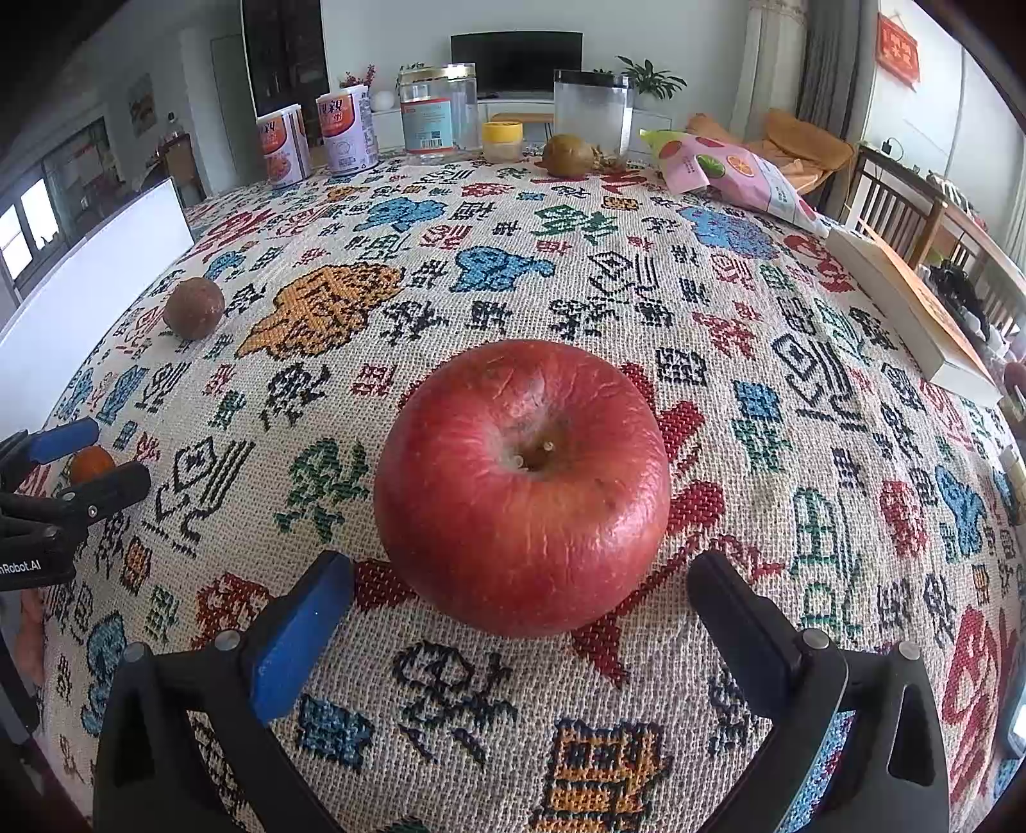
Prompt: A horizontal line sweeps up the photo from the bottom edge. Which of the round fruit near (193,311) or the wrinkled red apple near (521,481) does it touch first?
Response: The wrinkled red apple

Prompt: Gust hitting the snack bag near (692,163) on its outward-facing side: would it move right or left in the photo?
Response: Left

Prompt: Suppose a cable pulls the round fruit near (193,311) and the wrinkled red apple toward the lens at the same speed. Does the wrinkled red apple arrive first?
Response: Yes

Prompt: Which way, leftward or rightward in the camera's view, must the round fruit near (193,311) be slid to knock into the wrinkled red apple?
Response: Rightward

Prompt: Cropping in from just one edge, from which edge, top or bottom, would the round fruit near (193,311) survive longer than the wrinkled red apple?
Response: Bottom

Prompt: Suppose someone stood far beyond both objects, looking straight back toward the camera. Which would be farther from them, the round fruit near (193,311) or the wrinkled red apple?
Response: The wrinkled red apple

